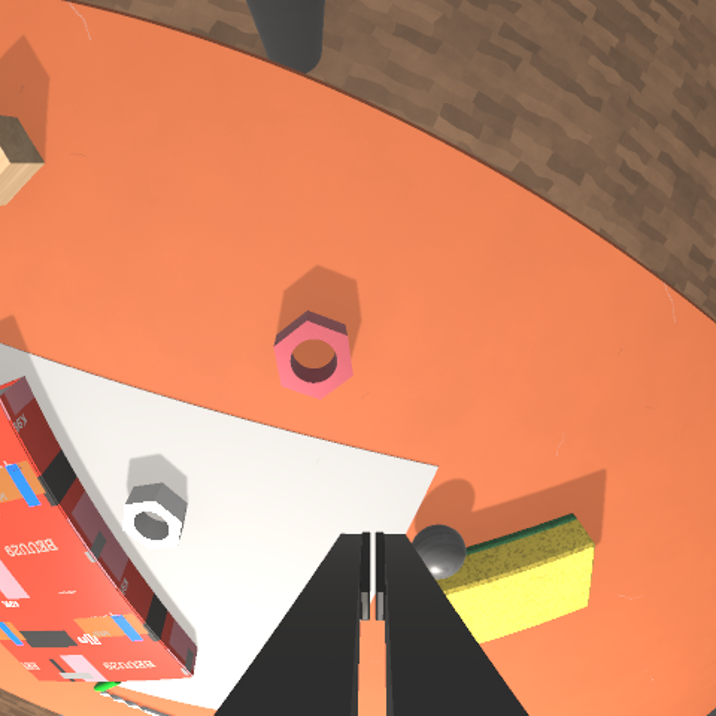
Operator: Compute the distance along the gripper's forward axis from the finger tips to the drill bit at [134, 704].
Options: 0.070 m | 0.150 m
Robot: 0.150 m
Operator: Compute the distance along the gripper's forward axis from the finger tips to the book at [32, 545].
Options: 0.166 m | 0.096 m
Robot: 0.096 m
Operator: Compute the distance along the gripper's forward axis from the finger tips to the nut at [148, 525].
Options: 0.046 m | 0.028 m | 0.124 m | 0.075 m
Robot: 0.124 m
Operator: Compute the distance along the gripper's forward axis from the finger tips to the nut at [313, 376].
Options: 0.552 m | 0.259 m | 1.176 m | 0.121 m
Robot: 0.121 m
Operator: Compute the distance along the gripper's forward axis from the finger tips to the ball at [440, 549].
Options: 0.126 m | 0.088 m | 0.062 m
Robot: 0.126 m
Operator: Compute the distance along the gripper's forward axis from the finger tips to the sponge at [522, 578].
Options: 0.130 m | 0.082 m
Robot: 0.130 m
Operator: In the wrist cam, what up/down offset separates the end effector's pointing axis from the spot at [234, 555]?
Options: down: 0.110 m | up: 0.110 m
Robot: down: 0.110 m
Operator: Using the camera on my hand, how far up or down is the nut at [313, 376] from where I point, in m?
Robot: Up: 0.006 m
